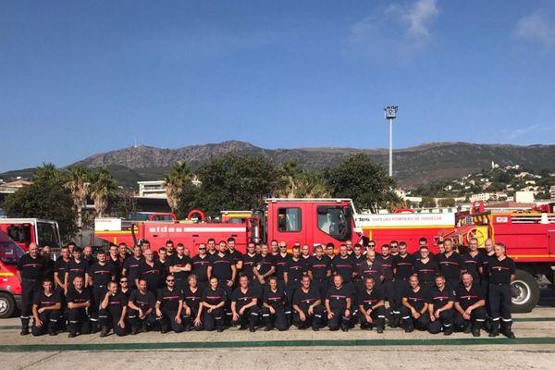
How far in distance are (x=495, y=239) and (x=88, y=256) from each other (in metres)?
8.79

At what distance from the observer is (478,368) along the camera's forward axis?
7219mm

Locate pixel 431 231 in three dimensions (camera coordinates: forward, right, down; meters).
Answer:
(14.54, 4.26, 1.29)

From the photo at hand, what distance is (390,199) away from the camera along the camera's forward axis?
36469mm

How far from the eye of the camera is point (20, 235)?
56.2 feet

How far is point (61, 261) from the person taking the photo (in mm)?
10664

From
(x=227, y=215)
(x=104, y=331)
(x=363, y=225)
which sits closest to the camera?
(x=104, y=331)

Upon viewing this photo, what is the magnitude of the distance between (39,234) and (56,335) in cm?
848

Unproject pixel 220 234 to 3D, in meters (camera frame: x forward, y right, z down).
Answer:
(12.92, -1.40, 1.22)

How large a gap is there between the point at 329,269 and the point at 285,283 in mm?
968

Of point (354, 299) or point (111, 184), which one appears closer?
point (354, 299)

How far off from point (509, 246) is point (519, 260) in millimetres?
365

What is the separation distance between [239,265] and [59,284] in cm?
356

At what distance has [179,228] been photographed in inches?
515

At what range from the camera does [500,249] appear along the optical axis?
9.56 m

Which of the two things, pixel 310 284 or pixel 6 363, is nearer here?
pixel 6 363

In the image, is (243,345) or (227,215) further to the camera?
(227,215)

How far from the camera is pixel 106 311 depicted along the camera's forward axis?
9.77 m

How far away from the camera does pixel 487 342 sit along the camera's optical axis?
8.74 metres

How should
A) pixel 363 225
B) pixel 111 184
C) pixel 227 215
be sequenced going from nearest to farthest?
pixel 363 225 < pixel 227 215 < pixel 111 184

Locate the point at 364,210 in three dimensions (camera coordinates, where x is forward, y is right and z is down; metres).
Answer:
(35.91, 5.97, 1.74)

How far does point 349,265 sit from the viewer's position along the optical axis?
10.6m

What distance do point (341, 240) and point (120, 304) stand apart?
17.4 ft
